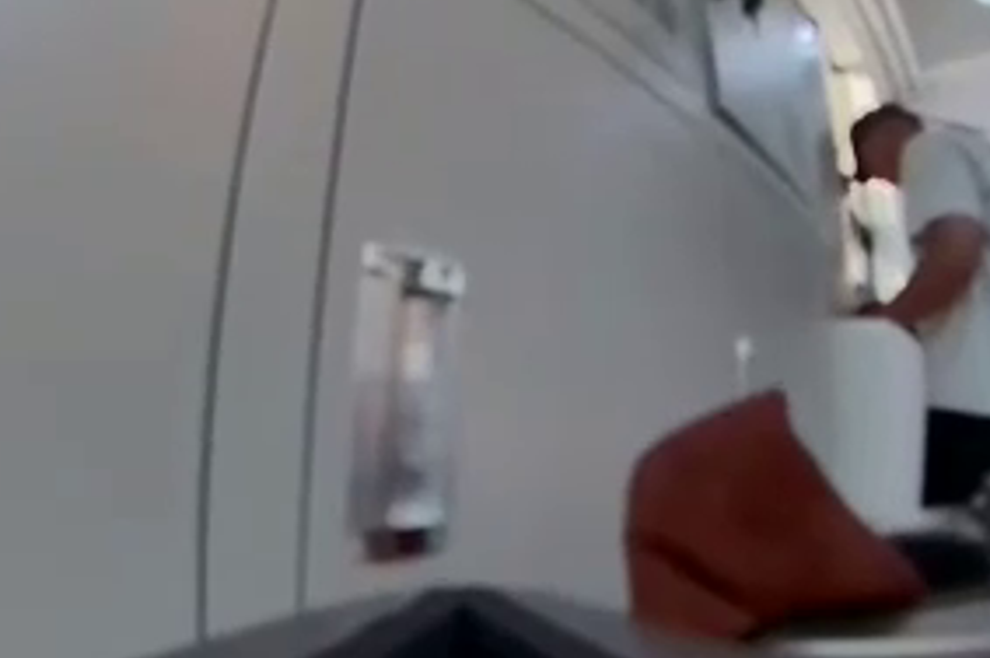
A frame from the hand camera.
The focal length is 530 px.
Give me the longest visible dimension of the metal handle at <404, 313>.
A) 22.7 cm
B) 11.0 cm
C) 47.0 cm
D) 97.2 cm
B

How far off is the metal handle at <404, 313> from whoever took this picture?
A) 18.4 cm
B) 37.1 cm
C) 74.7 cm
A

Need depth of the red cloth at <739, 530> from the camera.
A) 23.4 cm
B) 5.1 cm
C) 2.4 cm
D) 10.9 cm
D

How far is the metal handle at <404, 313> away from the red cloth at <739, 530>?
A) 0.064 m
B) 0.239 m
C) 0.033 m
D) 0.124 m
D

